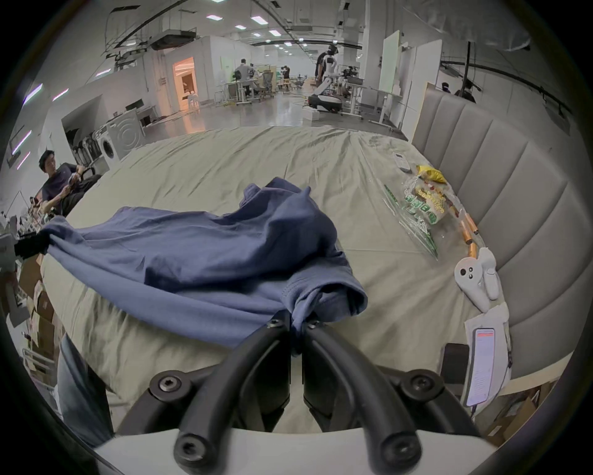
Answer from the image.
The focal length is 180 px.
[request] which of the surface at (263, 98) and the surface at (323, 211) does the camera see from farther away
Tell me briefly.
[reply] The surface at (263, 98), by depth.
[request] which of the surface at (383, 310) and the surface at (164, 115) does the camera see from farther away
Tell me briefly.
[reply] The surface at (164, 115), by depth.
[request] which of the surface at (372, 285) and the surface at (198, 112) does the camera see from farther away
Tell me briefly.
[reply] The surface at (198, 112), by depth.
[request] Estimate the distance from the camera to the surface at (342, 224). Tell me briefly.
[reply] Estimated at 355 mm.
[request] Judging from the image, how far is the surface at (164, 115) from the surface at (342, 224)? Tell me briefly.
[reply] Somewhere around 8043 mm.
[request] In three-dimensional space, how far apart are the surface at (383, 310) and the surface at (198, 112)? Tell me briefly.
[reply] I'd say 6483 mm.
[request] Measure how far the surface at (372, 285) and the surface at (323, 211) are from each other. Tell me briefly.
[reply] Around 187 mm.
